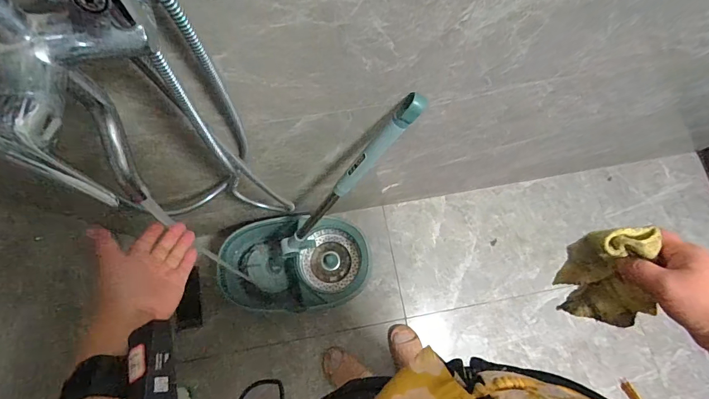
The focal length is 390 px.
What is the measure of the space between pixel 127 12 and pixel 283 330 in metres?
1.102

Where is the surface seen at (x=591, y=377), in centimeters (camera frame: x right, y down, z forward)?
(77.4, 58.0, 126.4)

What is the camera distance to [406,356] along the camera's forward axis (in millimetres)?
1221

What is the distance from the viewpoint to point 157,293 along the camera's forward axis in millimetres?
416

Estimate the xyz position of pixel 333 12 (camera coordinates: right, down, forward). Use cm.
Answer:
(-2.3, -20.1, 41.7)

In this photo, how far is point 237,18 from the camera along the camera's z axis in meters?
0.403

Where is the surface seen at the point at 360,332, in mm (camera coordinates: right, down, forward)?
(19, 434, 1267)

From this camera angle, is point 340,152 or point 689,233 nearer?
point 340,152

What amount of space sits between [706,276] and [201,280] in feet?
3.985

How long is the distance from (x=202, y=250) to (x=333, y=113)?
78.8 cm

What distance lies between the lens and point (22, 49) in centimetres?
28.7

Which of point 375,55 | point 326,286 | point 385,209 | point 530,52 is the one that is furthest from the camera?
point 385,209

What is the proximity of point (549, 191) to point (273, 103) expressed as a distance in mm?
1181

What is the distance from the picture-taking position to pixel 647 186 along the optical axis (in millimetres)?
1422

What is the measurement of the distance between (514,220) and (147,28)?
1.323 m

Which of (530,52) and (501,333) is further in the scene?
(501,333)

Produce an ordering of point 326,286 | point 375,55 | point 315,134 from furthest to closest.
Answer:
point 326,286, point 315,134, point 375,55

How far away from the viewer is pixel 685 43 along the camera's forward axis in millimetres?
627

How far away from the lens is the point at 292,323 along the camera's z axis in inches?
48.90

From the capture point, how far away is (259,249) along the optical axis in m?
1.216

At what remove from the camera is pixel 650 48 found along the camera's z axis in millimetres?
619

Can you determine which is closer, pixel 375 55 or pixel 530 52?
pixel 375 55

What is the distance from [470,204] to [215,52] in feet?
3.625
